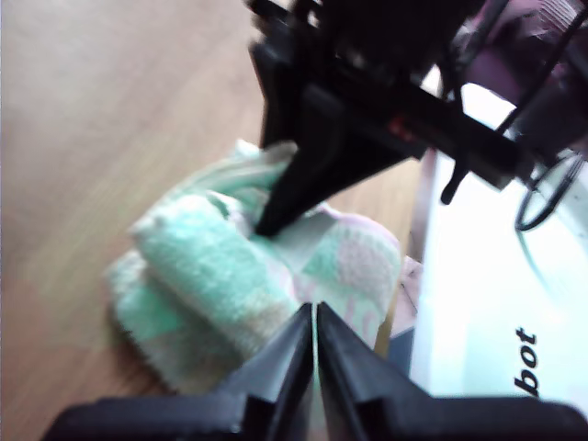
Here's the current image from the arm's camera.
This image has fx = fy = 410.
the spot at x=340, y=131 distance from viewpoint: 160 millimetres
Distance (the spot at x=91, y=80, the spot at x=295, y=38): 121 millimetres
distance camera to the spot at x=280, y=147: 203 millimetres
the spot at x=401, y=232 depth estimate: 287 millimetres
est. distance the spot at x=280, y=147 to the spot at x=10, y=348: 140 millimetres
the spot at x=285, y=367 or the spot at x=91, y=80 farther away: the spot at x=91, y=80
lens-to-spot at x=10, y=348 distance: 159 millimetres
